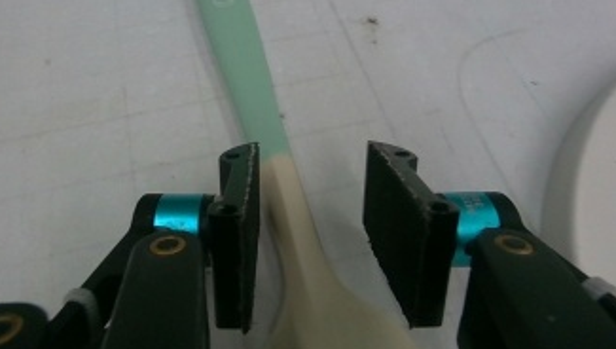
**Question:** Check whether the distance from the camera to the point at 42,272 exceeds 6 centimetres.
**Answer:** yes

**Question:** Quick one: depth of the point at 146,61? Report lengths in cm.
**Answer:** 13.4 centimetres

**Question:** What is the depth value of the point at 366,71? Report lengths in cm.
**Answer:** 13.9 centimetres

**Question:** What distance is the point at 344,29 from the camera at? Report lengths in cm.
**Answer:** 14.7 centimetres

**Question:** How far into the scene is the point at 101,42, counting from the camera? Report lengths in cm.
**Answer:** 13.6 centimetres

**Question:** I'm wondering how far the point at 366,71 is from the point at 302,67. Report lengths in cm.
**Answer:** 2.2 centimetres

